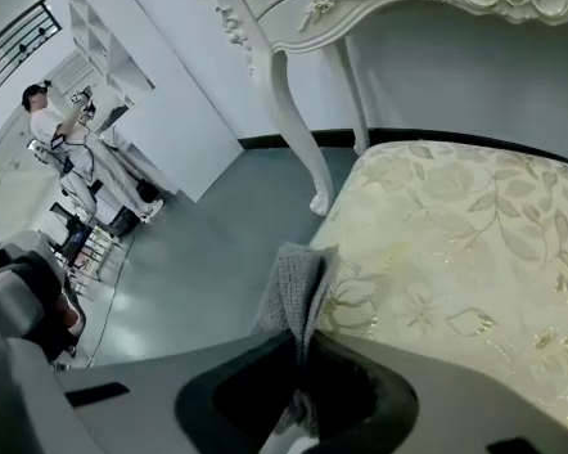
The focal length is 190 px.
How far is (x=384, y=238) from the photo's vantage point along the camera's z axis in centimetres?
11.3

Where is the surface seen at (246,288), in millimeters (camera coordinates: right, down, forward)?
(-154, 244, 752)

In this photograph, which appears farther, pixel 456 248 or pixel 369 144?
pixel 369 144

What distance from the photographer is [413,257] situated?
3.82 inches

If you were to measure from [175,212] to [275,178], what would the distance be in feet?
3.156

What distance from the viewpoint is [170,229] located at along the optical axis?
1391 millimetres

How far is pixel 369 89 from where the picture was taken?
60.7 centimetres

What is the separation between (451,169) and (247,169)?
1.265 m

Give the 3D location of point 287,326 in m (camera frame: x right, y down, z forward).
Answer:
(0.001, 0.056, 0.102)

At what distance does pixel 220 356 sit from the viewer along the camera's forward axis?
0.074m

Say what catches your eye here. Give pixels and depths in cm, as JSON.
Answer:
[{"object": "cloth", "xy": [294, 279], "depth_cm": 10.3}]

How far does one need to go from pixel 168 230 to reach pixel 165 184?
603 mm

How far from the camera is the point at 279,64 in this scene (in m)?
0.349

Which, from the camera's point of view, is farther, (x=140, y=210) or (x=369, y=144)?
(x=140, y=210)

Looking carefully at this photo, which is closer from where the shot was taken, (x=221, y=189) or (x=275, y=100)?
(x=275, y=100)

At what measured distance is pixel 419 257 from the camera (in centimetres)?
9.5

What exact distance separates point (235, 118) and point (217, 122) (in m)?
0.158

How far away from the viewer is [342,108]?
2.452 feet
